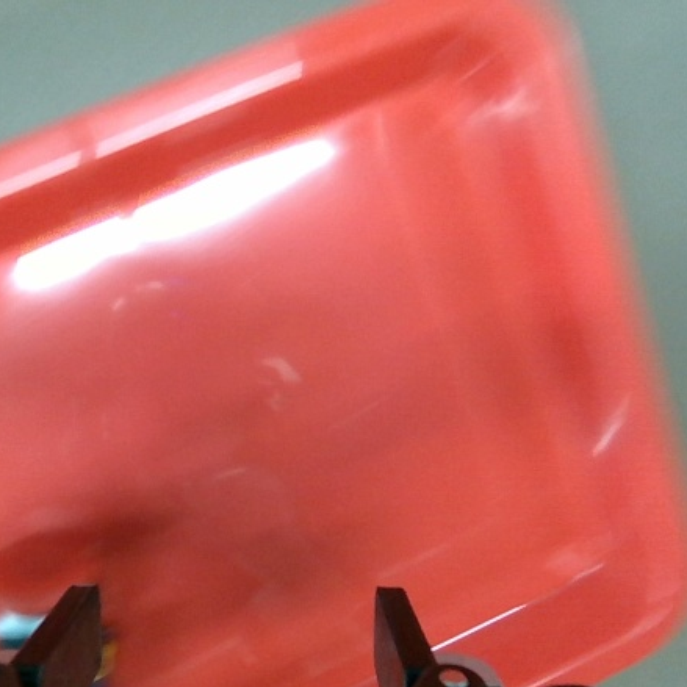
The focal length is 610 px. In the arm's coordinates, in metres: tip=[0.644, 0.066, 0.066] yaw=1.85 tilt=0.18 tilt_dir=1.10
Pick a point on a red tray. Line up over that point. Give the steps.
Red tray: pixel (268, 340)
Spot straight below the gripper: (223, 508)
Offset right in the picture: about 0.018 m
Offset up in the picture: about 0.063 m
Picture right, in the arm's axes = (cos(yaw), sin(yaw)) = (cos(1.85), sin(1.85)) = (-0.276, 0.961)
Picture up, in the arm's axes = (-sin(yaw), cos(yaw)) = (-0.961, -0.276)
Move = offset right * picture right + offset up * picture up = 0.018 * (-0.276, 0.961) + 0.063 * (-0.961, -0.276) = (-0.066, 0.000) m
Goal = tip + move = (0.644, 0.066) + (-0.066, 0.000) = (0.578, 0.066) m
Length of the move = sqrt((-0.066)^2 + 0.000^2) = 0.066 m
Lined up already (within 0.02 m)? 0.066 >= 0.02, so no
